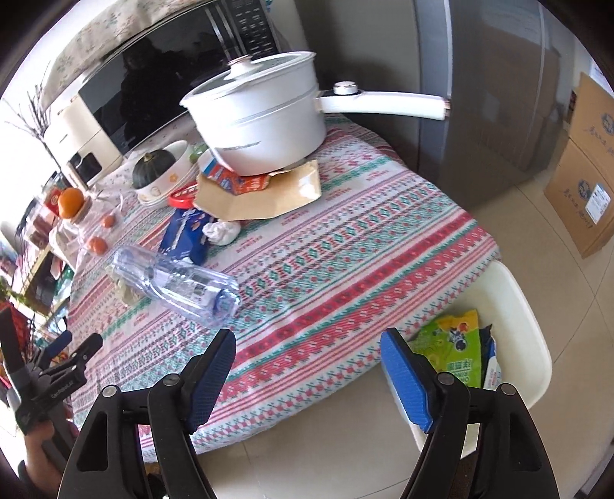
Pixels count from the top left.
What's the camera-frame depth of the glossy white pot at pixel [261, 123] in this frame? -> Maybe 0.286 m.
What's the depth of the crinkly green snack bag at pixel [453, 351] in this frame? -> Maybe 0.340 m.
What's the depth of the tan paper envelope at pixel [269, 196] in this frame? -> Maybe 0.340 m.
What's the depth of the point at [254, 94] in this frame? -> Maybe 0.243 m.
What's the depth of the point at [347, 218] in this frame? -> Maybe 0.296 m.
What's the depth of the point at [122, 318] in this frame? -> Maybe 0.307 m.
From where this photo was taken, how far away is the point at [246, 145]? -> Approximately 0.316 m.
